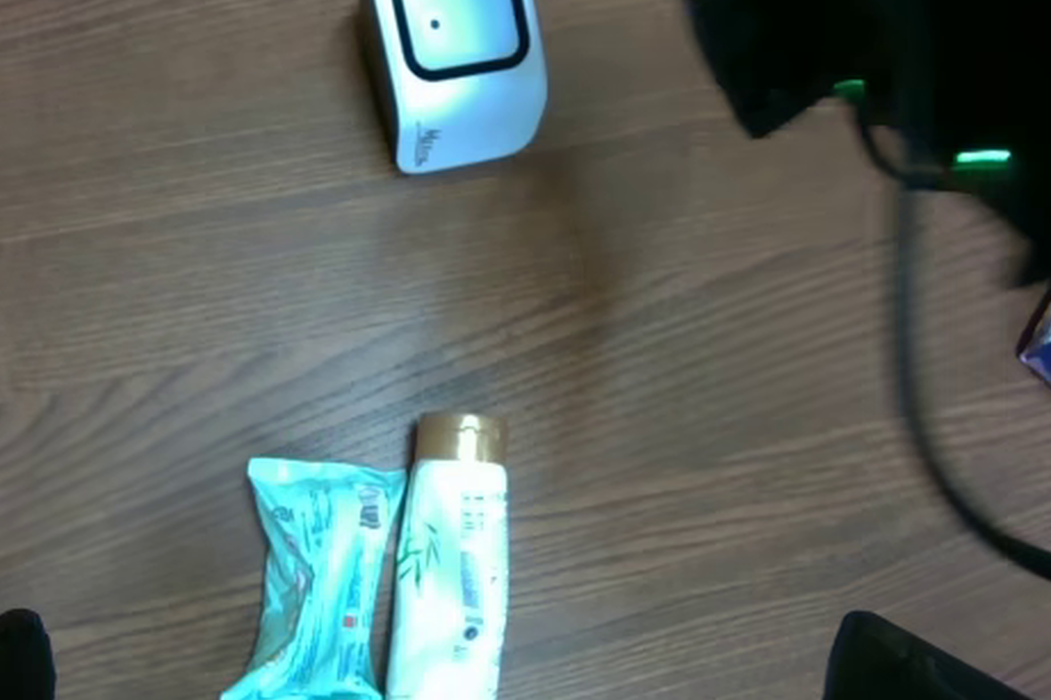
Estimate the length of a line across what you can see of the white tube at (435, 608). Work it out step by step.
Physical size: about 5.5 cm
Opposite edges: (395, 604), (504, 615)
Size in the image = sqrt((504 - 395)^2 + (615 - 604)^2) = 110 px
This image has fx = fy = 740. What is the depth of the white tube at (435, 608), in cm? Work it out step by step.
Depth = focal length * physical size / size in the image = 740 * 5.5 / 110 = 37.0 cm
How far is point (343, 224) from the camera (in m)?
0.443
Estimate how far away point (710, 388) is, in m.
0.458
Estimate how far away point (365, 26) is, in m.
0.428
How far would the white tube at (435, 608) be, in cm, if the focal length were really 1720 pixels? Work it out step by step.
Depth = focal length * physical size / size in the image = 1720 * 5.5 / 110 = 86.0 cm
